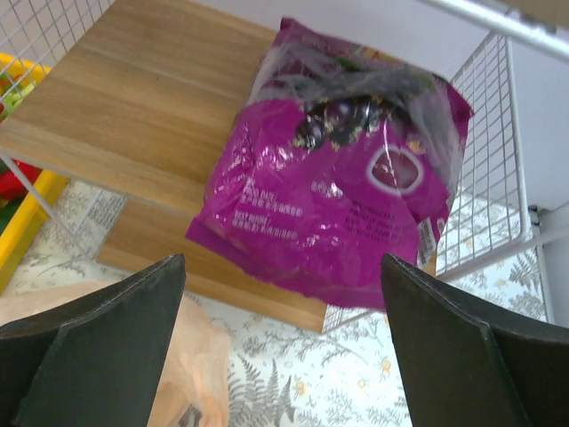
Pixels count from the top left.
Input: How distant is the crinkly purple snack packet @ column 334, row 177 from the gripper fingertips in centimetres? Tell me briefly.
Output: Distance is 4.5 cm.
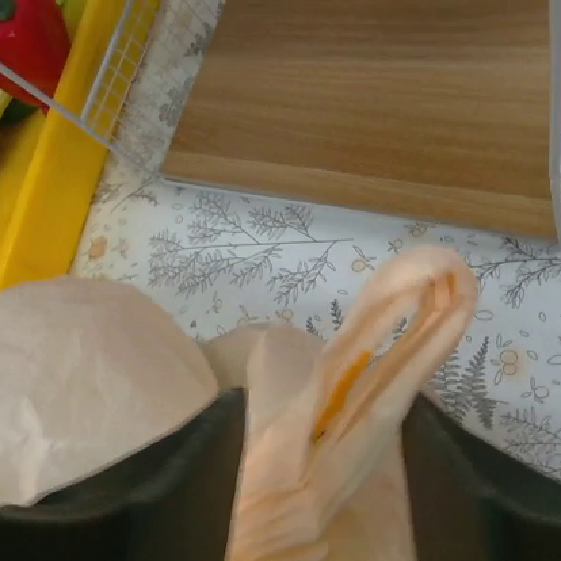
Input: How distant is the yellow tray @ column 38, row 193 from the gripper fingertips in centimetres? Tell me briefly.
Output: Distance is 34.6 cm.
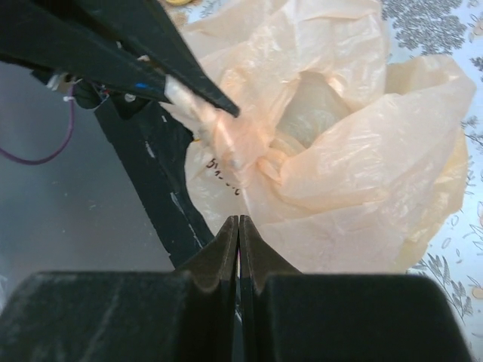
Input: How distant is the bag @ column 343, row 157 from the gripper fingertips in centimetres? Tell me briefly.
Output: Distance is 6.4 cm.
